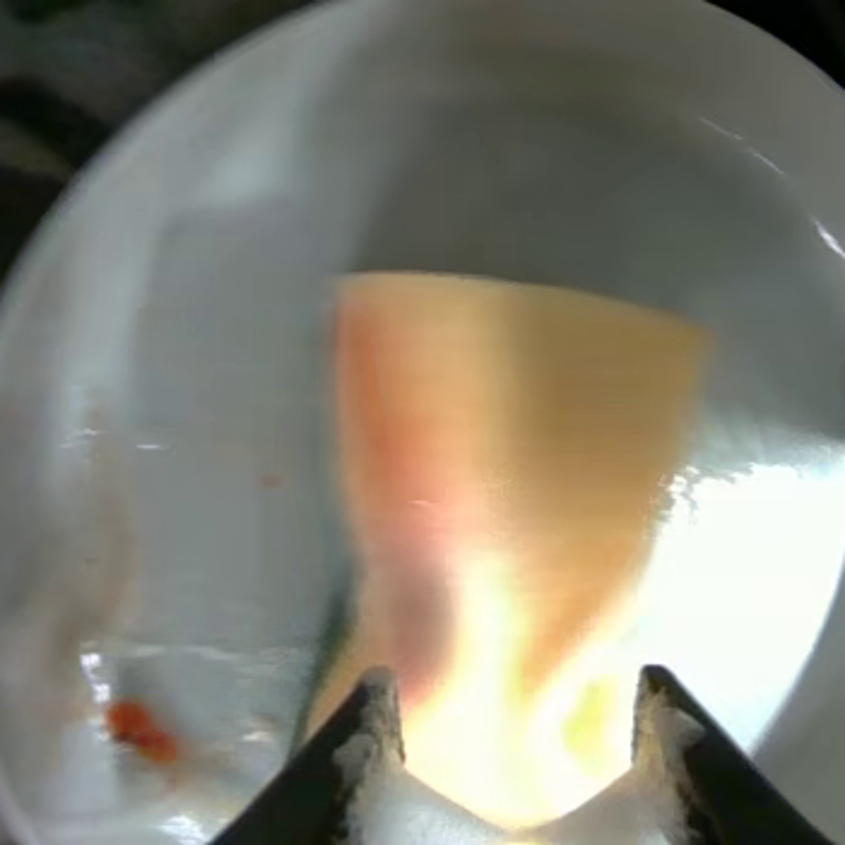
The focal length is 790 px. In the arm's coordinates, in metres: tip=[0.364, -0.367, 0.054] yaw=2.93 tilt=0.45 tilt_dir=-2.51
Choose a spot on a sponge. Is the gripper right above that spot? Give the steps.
Sponge: at (501, 485)
Where the gripper would land: (434, 588)
Gap right in the picture ≈ 0.012 m
Gap up in the picture ≈ 0.019 m
Picture right, in the arm's axes = (cos(yaw), sin(yaw)) = (cos(2.93), sin(2.93)) = (-0.978, 0.210)
Picture up, in the arm's axes = (-sin(yaw), cos(yaw)) = (-0.210, -0.978)
Move = gap right × picture right + gap up × picture up = 0.012 × (-0.978, 0.210) + 0.019 × (-0.210, -0.978) = (-0.016, -0.016) m
Target = tip + move = (0.364, -0.367) + (-0.016, -0.016) = (0.348, -0.383) m
Length of the move = √((-0.016)² + (-0.016)²) = 0.023 m
Lined up (within 0.02 m)? 0.023 ≥ 0.02, so no
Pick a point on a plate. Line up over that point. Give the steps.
Plate: at (66, 362)
Where the gripper would land: (434, 588)
Gap right in the picture ≈ -0.058 m
Gap up in the picture ≈ 0.042 m
Picture right, in the arm's axes = (cos(yaw), sin(yaw)) = (cos(2.93), sin(2.93)) = (-0.978, 0.210)
Picture up, in the arm's axes = (-sin(yaw), cos(yaw)) = (-0.210, -0.978)
Move = gap right × picture right + gap up × picture up = -0.058 × (-0.978, 0.210) + 0.042 × (-0.210, -0.978) = (0.048, -0.053) m
Target = tip + move = (0.364, -0.367) + (0.048, -0.053) = (0.412, -0.420) m
Length of the move = √(0.048² + (-0.053)²) = 0.072 m
Lined up before the move (within 0.02 m)? 0.072 ≥ 0.02, so no
